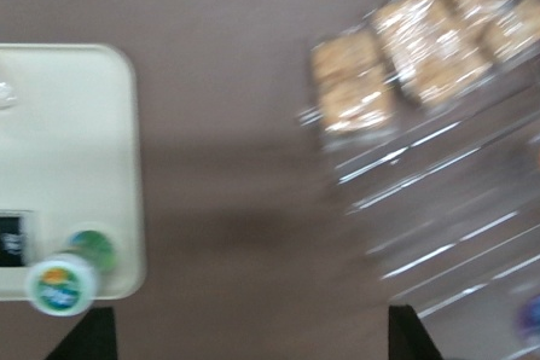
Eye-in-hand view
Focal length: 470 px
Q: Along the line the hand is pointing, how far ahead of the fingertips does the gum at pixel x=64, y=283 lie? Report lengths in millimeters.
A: 248 mm
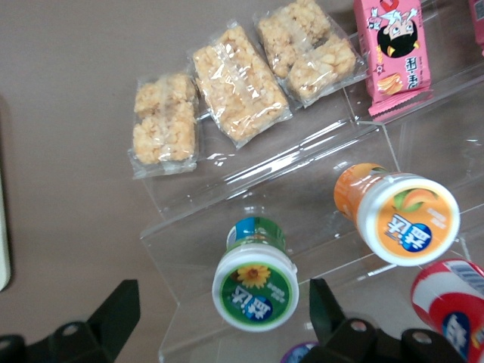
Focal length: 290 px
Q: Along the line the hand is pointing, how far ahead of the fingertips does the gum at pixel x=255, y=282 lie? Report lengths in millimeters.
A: 23 mm
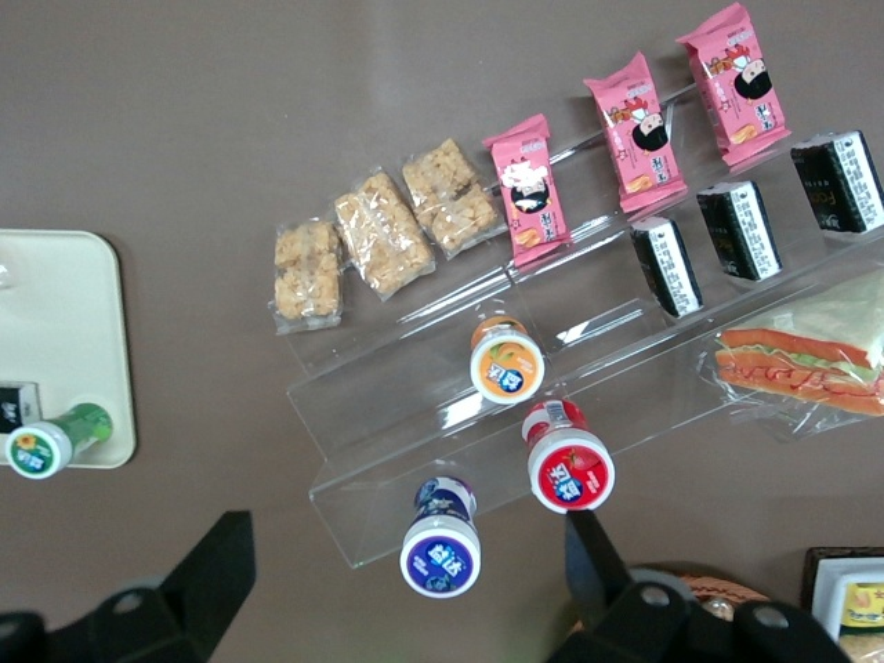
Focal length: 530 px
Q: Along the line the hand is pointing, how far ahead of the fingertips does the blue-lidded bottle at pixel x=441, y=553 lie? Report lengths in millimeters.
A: 190 mm
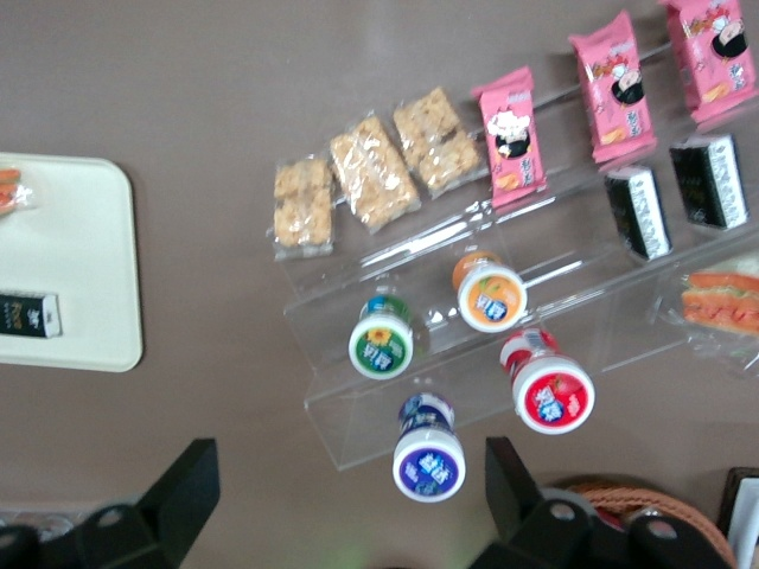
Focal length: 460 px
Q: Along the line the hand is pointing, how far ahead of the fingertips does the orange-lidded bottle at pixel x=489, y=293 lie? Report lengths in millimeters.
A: 223 mm
